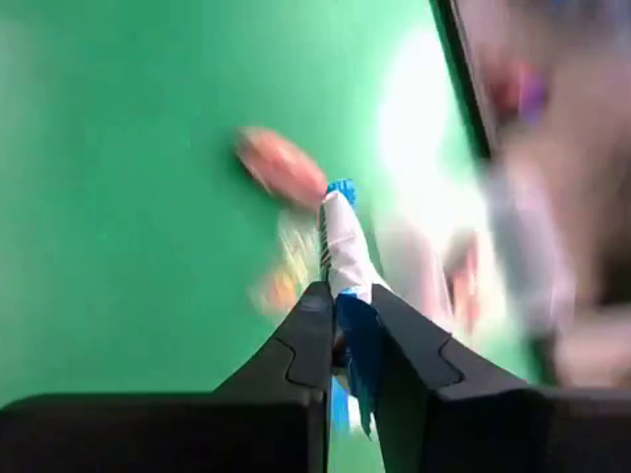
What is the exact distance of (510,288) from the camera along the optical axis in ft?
1.460

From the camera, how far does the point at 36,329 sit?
220 millimetres

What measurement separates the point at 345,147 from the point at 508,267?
0.221 m

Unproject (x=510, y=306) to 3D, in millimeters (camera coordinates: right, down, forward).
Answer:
(201, 72, 440)

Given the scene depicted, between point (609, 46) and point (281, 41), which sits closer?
point (281, 41)

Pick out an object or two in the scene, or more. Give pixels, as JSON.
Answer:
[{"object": "blue-and-white candy", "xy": [341, 250]}]

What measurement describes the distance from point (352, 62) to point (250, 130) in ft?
0.492

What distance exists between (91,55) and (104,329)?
0.175m

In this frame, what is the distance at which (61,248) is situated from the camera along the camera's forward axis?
0.774 feet

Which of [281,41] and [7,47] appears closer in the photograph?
[7,47]

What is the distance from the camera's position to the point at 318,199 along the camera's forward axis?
31.8 centimetres

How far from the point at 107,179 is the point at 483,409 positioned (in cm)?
26.2

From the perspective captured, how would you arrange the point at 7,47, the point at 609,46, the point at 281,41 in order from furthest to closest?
the point at 609,46 → the point at 281,41 → the point at 7,47

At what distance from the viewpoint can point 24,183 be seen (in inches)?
9.24

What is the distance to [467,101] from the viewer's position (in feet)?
1.655

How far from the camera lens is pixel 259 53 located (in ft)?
1.157

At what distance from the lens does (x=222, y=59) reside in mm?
331

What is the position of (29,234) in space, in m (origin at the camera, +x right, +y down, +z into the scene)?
(-0.154, -0.001, 0.230)
